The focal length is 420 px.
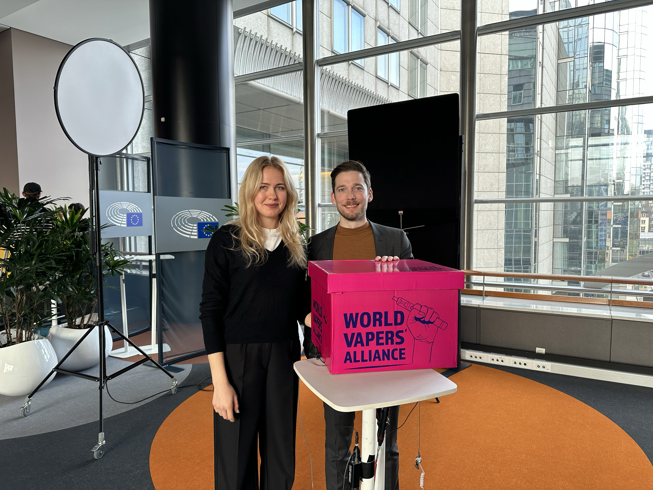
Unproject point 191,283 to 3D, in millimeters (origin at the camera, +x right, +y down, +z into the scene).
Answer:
(-1286, 365, 3994)

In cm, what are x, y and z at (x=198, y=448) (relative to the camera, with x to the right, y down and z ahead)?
(-74, 117, 243)

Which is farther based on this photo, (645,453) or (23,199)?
(23,199)

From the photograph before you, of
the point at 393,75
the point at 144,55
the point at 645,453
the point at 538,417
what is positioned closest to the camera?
the point at 645,453

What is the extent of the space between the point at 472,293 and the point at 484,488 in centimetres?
261

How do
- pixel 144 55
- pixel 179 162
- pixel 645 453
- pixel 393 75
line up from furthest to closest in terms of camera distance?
1. pixel 144 55
2. pixel 393 75
3. pixel 179 162
4. pixel 645 453

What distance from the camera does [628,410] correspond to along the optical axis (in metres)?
2.90

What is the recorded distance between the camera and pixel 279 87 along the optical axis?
19.1 ft

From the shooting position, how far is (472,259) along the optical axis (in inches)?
186

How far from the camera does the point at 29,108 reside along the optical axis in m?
6.12

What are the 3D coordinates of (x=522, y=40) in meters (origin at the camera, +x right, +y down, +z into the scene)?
(2.07, -2.15, 4.43)

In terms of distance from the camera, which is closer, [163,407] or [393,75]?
[163,407]

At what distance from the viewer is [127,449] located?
2416 mm

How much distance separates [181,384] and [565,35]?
4945 mm

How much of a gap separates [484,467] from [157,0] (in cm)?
489

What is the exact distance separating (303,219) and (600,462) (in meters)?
3.55

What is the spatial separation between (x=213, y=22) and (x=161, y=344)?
3.30 m

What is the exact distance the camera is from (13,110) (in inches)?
234

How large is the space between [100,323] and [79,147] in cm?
103

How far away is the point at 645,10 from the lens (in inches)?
156

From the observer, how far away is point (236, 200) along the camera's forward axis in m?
5.63

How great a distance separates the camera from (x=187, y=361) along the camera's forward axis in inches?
157
